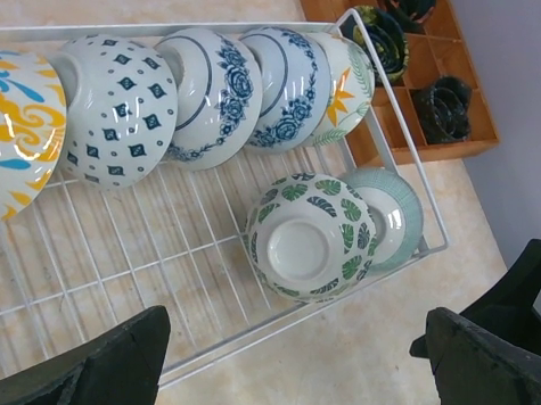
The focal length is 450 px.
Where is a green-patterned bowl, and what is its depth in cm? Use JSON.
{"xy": [310, 228], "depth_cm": 35.7}
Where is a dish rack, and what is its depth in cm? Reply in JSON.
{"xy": [32, 284], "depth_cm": 36.3}
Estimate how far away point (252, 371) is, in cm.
44.2
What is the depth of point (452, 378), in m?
0.125
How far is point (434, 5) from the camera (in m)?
0.624
